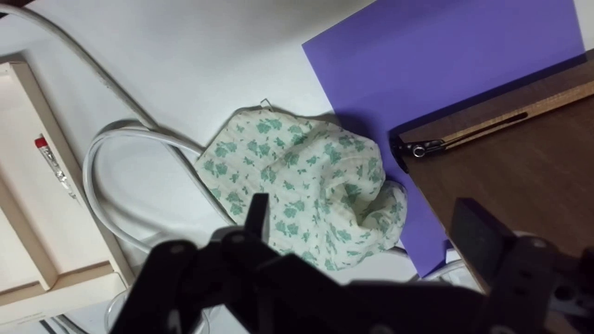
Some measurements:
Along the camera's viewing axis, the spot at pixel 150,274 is 9.5 cm out.
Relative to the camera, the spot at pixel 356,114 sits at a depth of 37.8 cm.
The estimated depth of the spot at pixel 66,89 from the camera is 36.4 cm.
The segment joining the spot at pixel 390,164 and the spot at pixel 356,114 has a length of 7.4 cm.
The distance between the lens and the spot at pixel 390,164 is 39.8 cm.
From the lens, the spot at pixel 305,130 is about 37.1 cm away.
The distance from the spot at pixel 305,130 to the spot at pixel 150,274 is 28.9 cm.
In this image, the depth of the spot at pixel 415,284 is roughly 9.8 cm.
